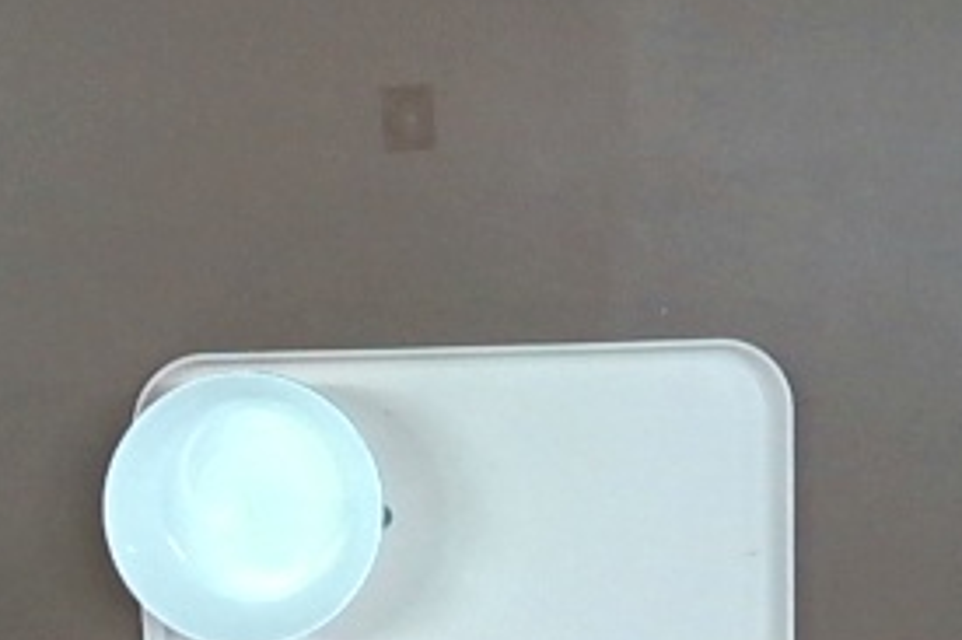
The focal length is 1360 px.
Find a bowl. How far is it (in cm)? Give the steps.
Pixel: (246, 484)
Opposite edges: (106, 508), (379, 508)
Size in the image = 379 - 106 = 273 px
Actual size ≈ 11.8 cm
Distance = focal length · actual size / size in the image = 1360 · 11.8 / 273 = 58.8 cm
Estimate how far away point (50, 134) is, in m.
0.617
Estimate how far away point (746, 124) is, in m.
0.628
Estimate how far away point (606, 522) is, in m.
0.641
